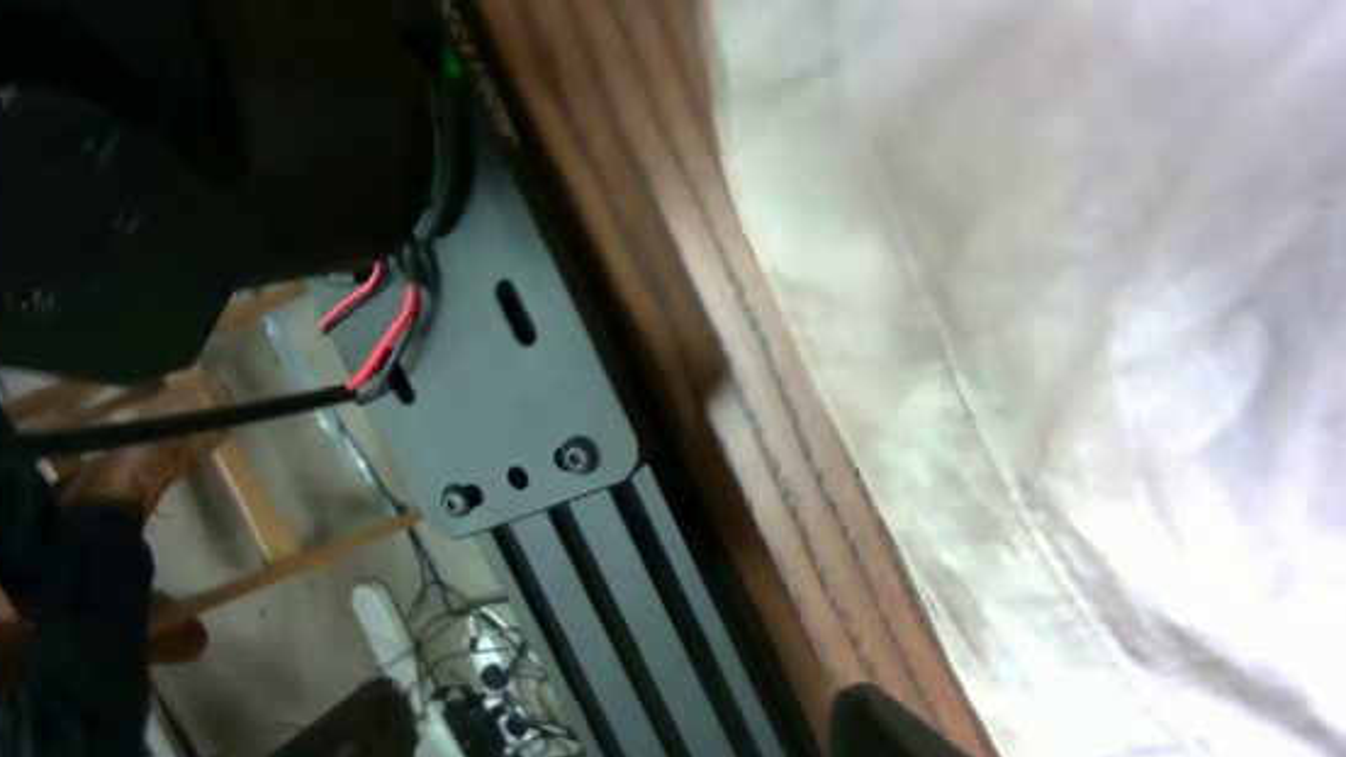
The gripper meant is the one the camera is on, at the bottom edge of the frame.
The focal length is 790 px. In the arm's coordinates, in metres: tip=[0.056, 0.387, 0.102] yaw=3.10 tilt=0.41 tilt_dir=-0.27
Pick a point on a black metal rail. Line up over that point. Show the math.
Black metal rail: at (575, 585)
Spot straight below the gripper: (800, 437)
Gap right in the image ≈ -0.053 m
Gap up in the image ≈ -0.045 m
Image right, in the arm's axes = (cos(yaw), sin(yaw)) = (cos(3.10), sin(3.10)) = (-0.999, 0.042)
Image up, in the arm's axes = (-sin(yaw), cos(yaw)) = (-0.042, -0.999)
Move = gap right × image right + gap up × image up = -0.053 × (-0.999, 0.042) + (-0.045) × (-0.042, -0.999) = (0.055, 0.043) m
Goal = tip + move = (0.056, 0.387) + (0.055, 0.043) = (0.111, 0.430) m
Length of the move = √(0.055² + 0.043²) = 0.070 m
Lined up before the move (within 0.02 m)? 0.070 ≥ 0.02, so no
